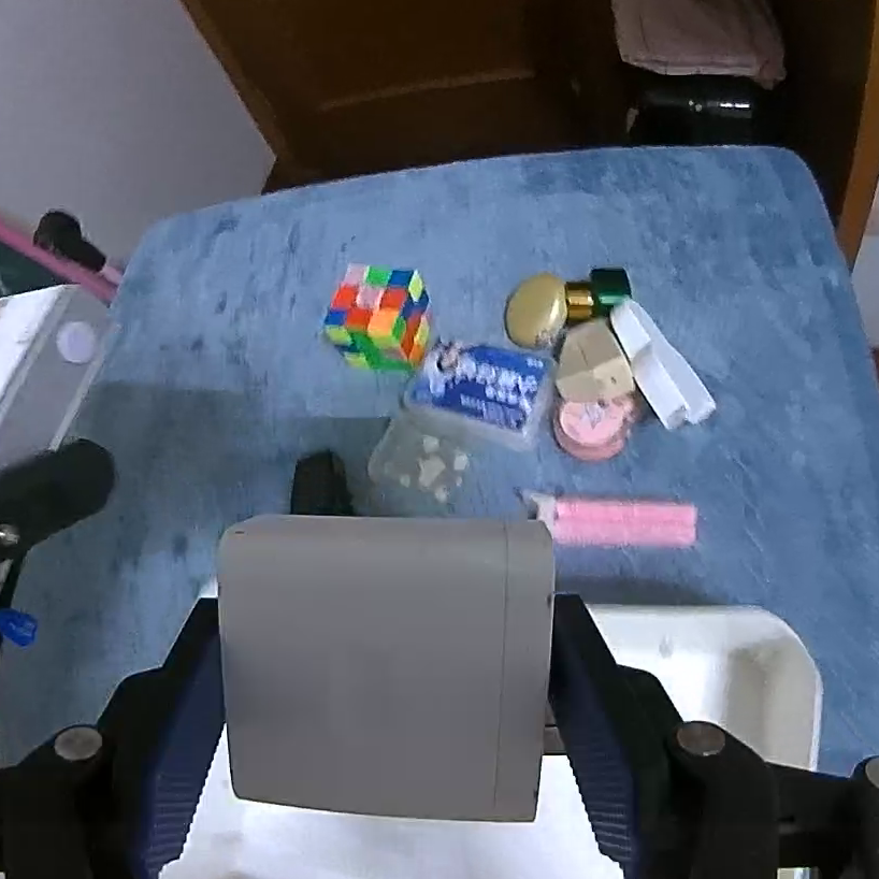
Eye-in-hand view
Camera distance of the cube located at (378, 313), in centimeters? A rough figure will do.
Its depth is about 43 centimeters.
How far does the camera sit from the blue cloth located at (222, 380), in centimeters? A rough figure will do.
Estimated at 52 centimeters.
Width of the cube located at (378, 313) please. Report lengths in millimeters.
Maybe 71 millimeters.
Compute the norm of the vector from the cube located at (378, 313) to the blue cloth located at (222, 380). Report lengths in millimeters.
Roughly 160 millimeters.
